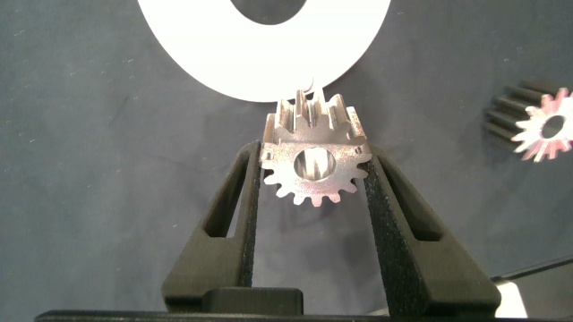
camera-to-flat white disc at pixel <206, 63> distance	16.7 cm
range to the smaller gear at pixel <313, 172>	11.6 cm
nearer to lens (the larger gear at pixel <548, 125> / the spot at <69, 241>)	the larger gear at pixel <548, 125>
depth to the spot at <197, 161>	20.2 cm
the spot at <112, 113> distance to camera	18.2 cm
